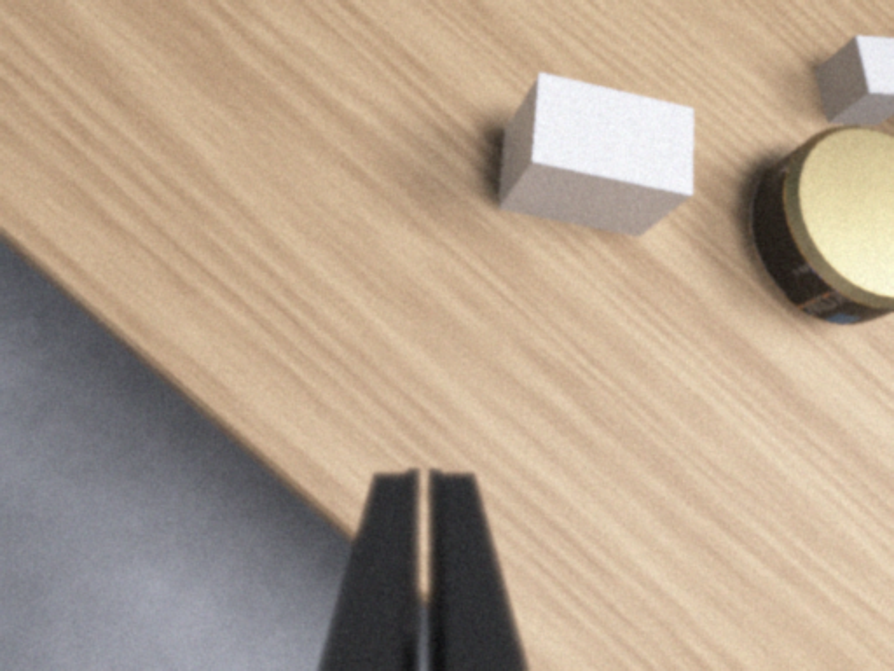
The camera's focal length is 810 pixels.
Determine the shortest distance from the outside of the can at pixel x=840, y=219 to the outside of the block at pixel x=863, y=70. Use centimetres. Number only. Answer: 2
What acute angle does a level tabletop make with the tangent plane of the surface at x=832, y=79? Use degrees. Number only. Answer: 90
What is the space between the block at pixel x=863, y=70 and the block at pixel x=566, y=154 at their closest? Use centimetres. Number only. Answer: 11
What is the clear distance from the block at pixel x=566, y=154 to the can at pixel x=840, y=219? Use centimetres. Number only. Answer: 5
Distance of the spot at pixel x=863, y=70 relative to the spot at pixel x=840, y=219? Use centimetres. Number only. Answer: 8
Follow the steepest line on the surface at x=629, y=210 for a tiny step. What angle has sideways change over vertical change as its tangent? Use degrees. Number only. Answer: 0
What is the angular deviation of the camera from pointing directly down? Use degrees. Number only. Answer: 20
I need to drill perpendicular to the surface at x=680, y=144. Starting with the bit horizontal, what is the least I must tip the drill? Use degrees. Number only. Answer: 90
